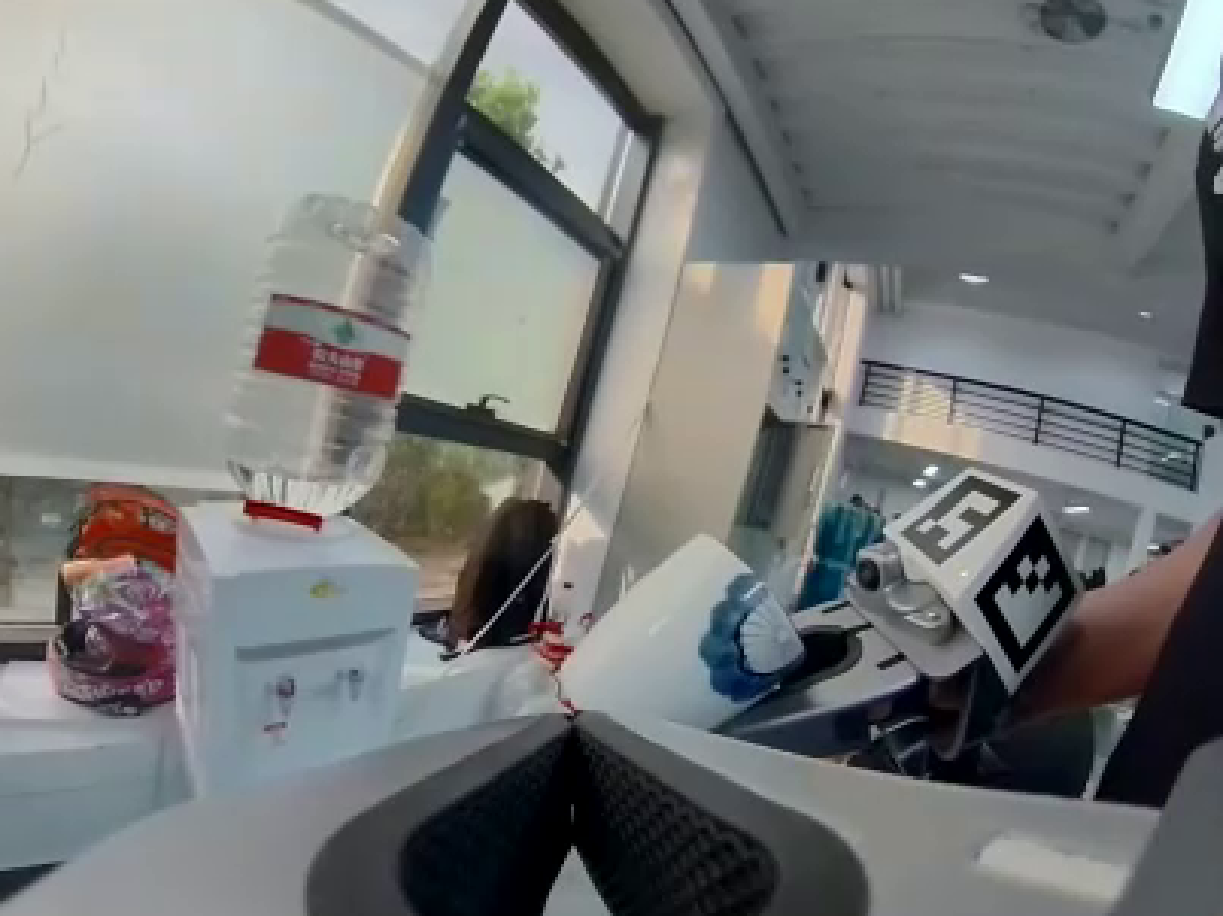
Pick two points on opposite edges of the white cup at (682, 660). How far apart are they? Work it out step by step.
Real size ≈ 6.8 cm
Endpoints: (626, 597), (731, 715)
Apparent size = √((731 − 626)² + (715 − 597)²) = 158 px
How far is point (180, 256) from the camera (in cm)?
75.4
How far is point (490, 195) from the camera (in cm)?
129.3
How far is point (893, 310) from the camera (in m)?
6.223
